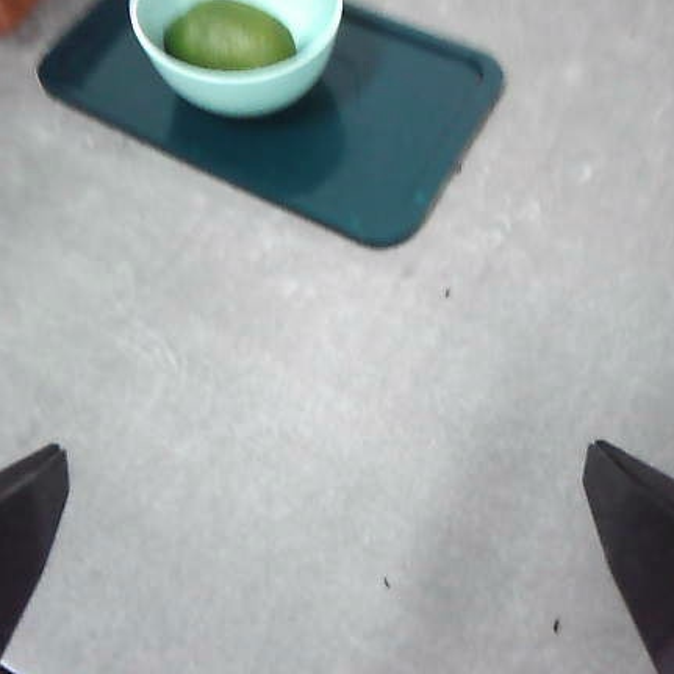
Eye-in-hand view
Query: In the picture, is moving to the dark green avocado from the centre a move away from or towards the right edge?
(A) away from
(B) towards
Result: A
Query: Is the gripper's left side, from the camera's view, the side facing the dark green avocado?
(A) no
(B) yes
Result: B
